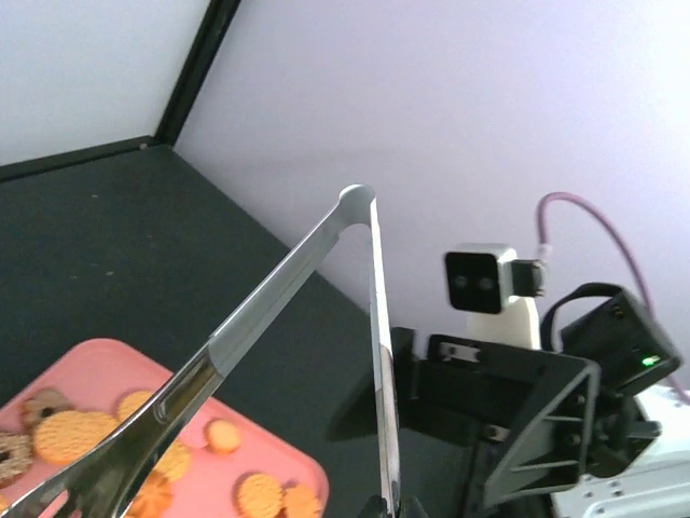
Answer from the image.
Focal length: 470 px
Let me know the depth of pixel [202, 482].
In this image, the depth of pixel [202, 482] is roughly 47.3 centimeters.
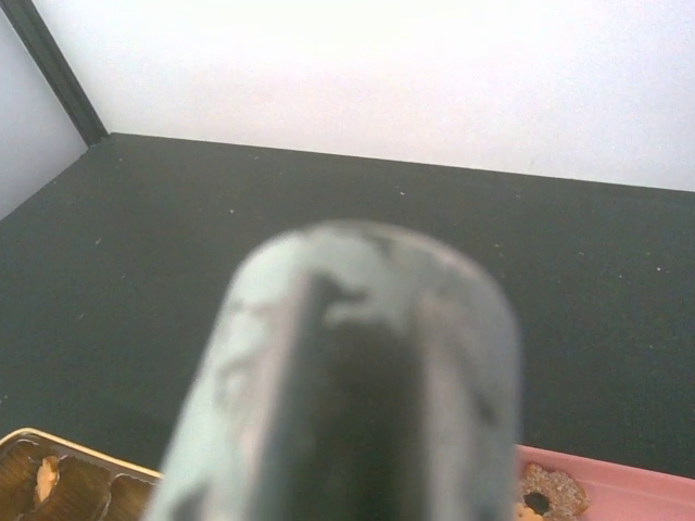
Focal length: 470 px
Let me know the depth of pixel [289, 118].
In this image, the depth of pixel [289, 118] is roughly 53.6 centimeters.
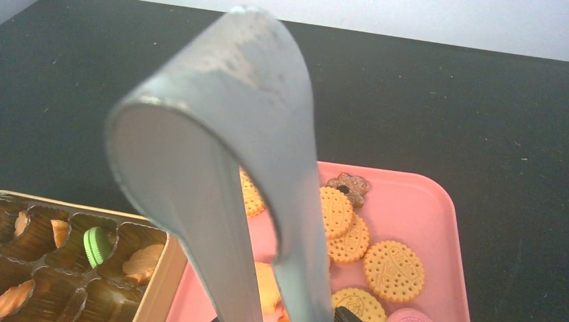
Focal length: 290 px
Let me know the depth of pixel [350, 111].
In this image, the depth of pixel [350, 111] is roughly 34.5 centimeters.
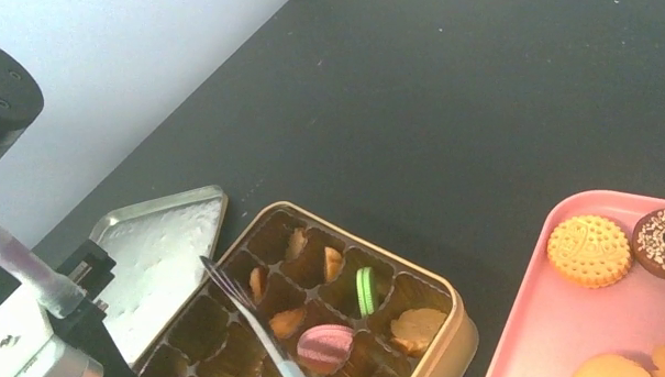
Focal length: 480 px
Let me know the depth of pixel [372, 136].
In this image, the depth of pixel [372, 136] is roughly 46.4 centimeters.
